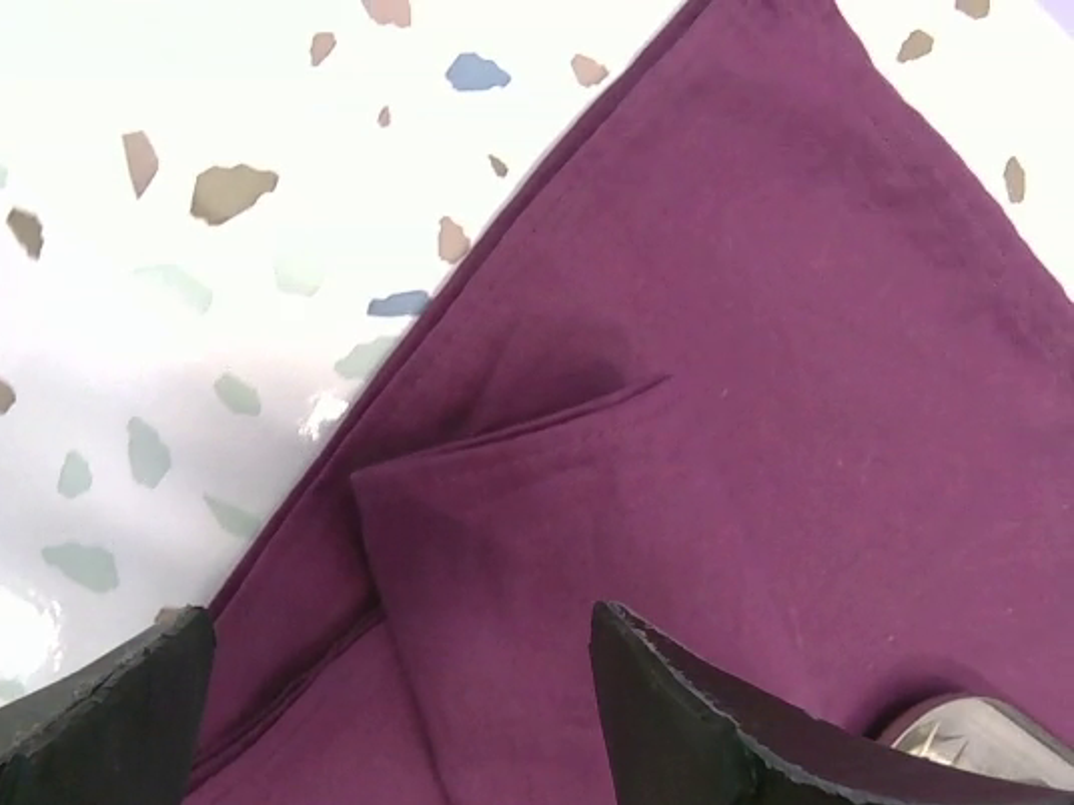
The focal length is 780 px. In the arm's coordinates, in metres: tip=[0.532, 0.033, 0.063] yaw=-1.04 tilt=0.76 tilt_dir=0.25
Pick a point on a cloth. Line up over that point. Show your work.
Cloth: pixel (768, 421)
Where the gripper would land: (361, 564)
Gap right in the picture ≈ 0.114 m
Gap up in the picture ≈ 0.035 m
Picture right, in the arm's axes = (cos(yaw), sin(yaw)) = (cos(-1.04), sin(-1.04)) = (0.506, -0.862)
Picture up, in the arm's axes = (-sin(yaw), cos(yaw)) = (0.862, 0.506)
Move = gap right × picture right + gap up × picture up = 0.114 × (0.506, -0.862) + 0.035 × (0.862, 0.506) = (0.088, -0.081) m
Target = tip + move = (0.532, 0.033) + (0.088, -0.081) = (0.620, -0.048) m
Distance to move = √(0.088² + (-0.081)²) = 0.120 m
Already lined up (within 0.02 m)? 0.120 ≥ 0.02, so no
